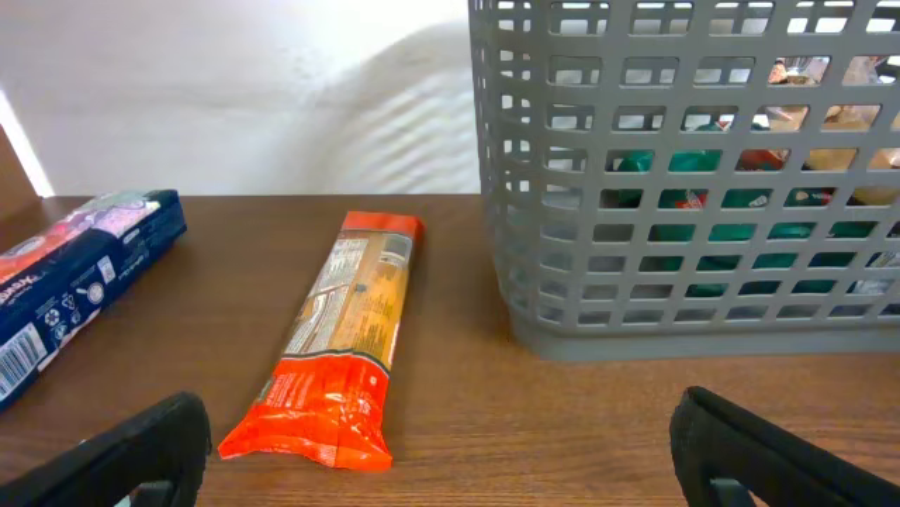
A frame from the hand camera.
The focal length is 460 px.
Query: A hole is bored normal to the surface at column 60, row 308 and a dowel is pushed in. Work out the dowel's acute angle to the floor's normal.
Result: 86°
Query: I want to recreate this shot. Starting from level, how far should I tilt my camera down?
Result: 30°
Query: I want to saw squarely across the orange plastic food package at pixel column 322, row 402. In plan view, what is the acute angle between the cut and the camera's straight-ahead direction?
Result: 86°
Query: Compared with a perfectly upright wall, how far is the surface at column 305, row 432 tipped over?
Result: 18°
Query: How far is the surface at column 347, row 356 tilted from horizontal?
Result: 1°
